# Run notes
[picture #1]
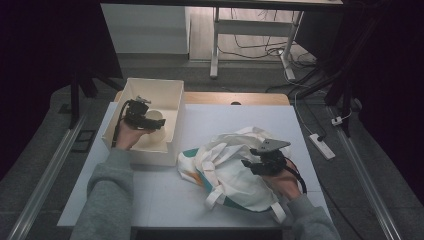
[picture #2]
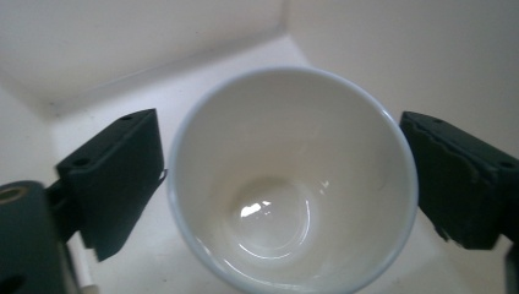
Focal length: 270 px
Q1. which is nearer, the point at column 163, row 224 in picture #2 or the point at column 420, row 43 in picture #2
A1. the point at column 420, row 43 in picture #2

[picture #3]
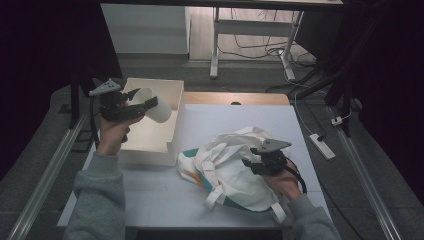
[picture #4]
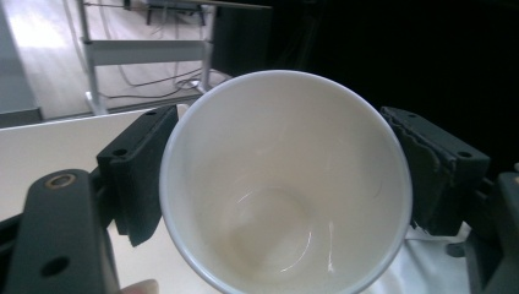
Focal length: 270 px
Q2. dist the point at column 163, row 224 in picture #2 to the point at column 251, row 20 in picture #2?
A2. 17.5 cm

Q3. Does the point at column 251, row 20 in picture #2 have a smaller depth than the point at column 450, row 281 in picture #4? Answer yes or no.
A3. yes

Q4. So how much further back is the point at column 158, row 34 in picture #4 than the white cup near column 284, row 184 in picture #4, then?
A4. 230.4 cm

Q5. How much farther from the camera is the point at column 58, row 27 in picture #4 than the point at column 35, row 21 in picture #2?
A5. 221.0 cm

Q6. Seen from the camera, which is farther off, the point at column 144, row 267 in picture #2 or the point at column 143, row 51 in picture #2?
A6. the point at column 143, row 51 in picture #2

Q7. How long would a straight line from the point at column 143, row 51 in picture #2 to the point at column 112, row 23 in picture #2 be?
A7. 3.0 cm

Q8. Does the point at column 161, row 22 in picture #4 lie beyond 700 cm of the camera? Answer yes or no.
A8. no

